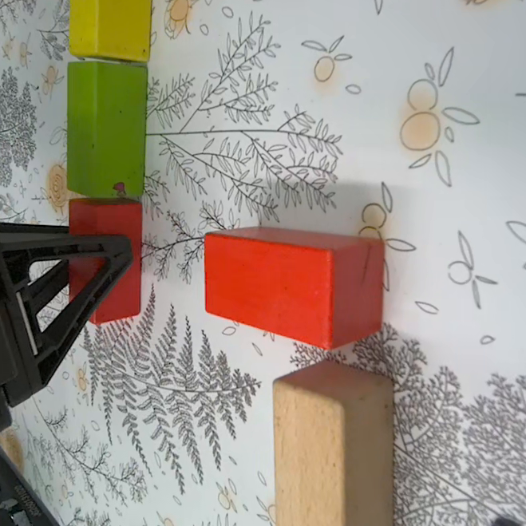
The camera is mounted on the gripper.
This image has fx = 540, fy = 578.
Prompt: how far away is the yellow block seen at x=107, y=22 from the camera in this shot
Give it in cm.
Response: 24.9

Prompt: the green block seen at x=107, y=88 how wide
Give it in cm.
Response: 3.8

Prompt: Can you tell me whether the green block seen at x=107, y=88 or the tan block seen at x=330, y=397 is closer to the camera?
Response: tan block

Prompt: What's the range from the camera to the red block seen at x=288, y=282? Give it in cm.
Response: 17.2

